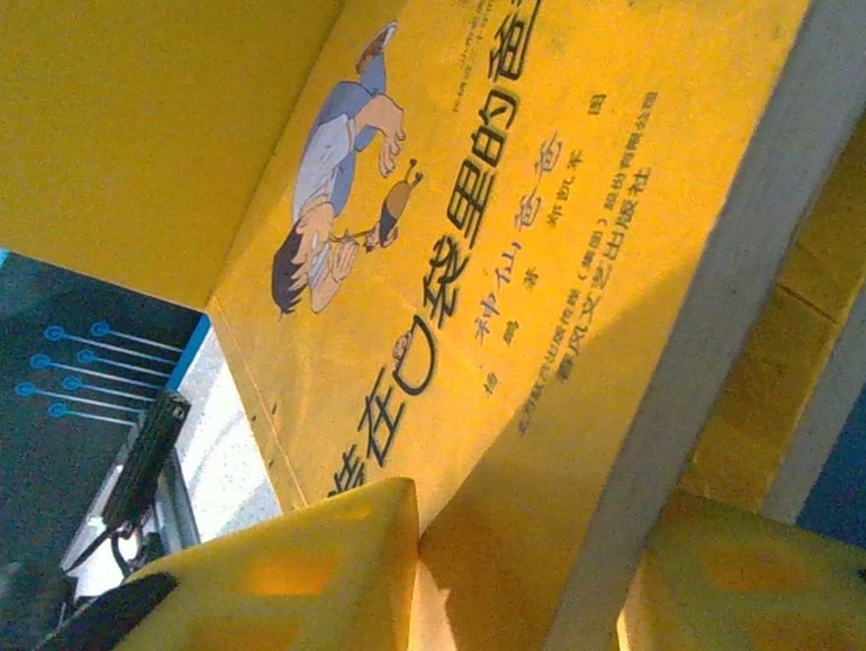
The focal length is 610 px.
Say the move that gets the fingers lined up with the yellow cartoon book seen at (571, 122). [inches] 0.3 inches right, then 2.1 inches up
Along the approach vector, what's the offset from the TCP to the yellow cartoon book seen at (571, 122) (inches)? ~0.7 inches
